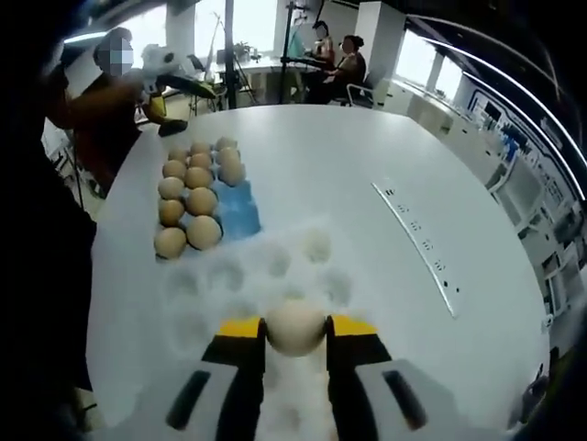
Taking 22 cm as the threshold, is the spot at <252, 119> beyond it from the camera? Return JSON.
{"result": true}
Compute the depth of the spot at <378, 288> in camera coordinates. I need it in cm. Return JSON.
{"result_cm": 22.8}
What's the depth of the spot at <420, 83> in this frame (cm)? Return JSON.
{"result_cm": 307.1}
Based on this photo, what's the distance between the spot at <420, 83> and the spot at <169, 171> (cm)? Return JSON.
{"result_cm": 559.9}
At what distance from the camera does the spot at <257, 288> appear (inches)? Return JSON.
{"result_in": 7.3}
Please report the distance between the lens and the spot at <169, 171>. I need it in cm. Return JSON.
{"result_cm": 25.4}
